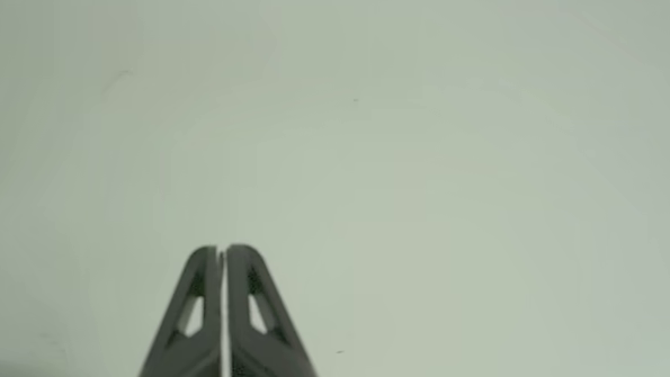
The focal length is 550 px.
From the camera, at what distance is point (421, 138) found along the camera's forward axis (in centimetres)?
63.7

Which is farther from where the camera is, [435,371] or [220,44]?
[435,371]

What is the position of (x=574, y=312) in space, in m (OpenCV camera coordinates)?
(0.306, 0.163, 0.787)

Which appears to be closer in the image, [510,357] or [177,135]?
[177,135]

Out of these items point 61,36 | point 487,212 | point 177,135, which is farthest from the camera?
point 487,212

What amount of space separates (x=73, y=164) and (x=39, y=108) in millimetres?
73

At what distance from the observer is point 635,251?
29.39 inches

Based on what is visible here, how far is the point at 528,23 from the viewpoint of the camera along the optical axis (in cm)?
59.3

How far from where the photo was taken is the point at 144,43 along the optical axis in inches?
21.03

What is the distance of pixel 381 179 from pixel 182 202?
22.9cm

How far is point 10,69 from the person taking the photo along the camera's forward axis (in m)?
0.521

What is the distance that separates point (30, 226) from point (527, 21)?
0.586 metres

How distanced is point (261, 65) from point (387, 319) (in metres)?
0.384

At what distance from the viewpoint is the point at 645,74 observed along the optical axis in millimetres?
637

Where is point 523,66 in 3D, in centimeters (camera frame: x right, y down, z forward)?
(18.4, -12.2, 61.4)

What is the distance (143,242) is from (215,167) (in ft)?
0.454

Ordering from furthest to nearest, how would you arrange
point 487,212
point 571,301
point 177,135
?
point 571,301 → point 487,212 → point 177,135

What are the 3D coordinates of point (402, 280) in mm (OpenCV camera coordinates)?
(83, 118, 728)

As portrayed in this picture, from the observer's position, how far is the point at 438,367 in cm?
81.3

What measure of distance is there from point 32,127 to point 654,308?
0.804 m

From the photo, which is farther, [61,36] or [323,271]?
[323,271]

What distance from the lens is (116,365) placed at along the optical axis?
73.7cm

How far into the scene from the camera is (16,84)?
528mm
